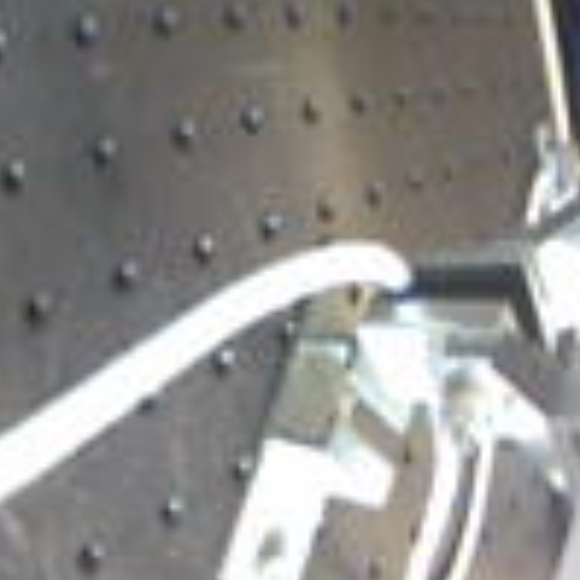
Report the depth value at the point at x=313, y=90. Measure in centimeters. Answer: It's about 20.0 centimetres away.
Could you figure out which of the point at x=2, y=8 and the point at x=178, y=243 is farther away? Answer: The more distant is the point at x=178, y=243.
Which of the point at x=61, y=366 and the point at x=336, y=295 is at the greater distance from the camera? Answer: Farther: the point at x=336, y=295
So how far away from us is the point at x=55, y=219 in this picture, in centimeters? Answer: Roughly 14.3 centimetres.
Judging from the image, how far is the point at x=196, y=213 from the point at x=55, y=219, in centimeters? Answer: About 4.1 centimetres, straight-line.
